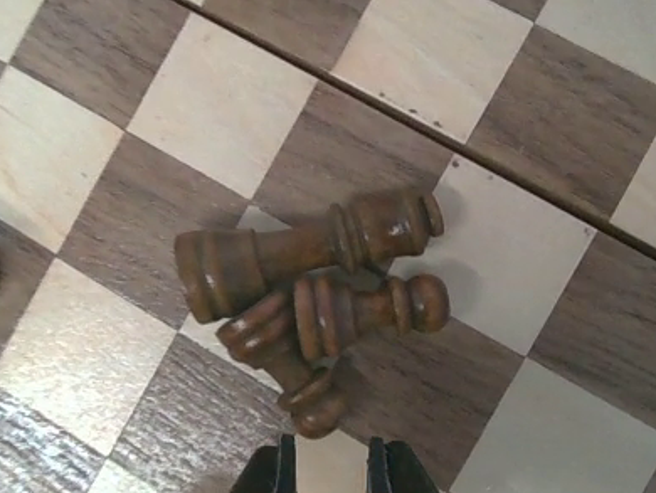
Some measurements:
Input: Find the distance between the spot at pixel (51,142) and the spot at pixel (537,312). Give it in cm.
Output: 10.4 centimetres.
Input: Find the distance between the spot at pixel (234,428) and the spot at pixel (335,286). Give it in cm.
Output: 3.7 centimetres.
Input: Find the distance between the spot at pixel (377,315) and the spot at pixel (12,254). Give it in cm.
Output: 7.8 centimetres.
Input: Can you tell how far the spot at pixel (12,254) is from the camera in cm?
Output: 13.6 centimetres.
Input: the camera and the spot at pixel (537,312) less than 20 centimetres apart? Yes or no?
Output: Yes.
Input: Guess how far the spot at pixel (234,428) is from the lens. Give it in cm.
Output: 13.0 centimetres.
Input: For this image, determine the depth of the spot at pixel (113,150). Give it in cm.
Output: 13.5 centimetres.
